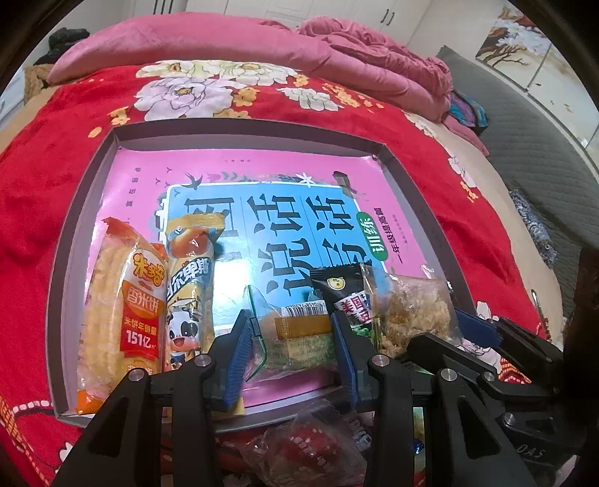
The straight-line distance between the orange rice-cracker pack at pixel (124,311) and the red pack at pixel (307,450) is 4 inches.
The straight-line distance between the surface at (355,324) and the surface at (347,141) is 8 inches.
The straight-line distance between the yellow cow-print roll at pixel (191,292) and the black pea pack at pixel (344,296) is 3 inches.
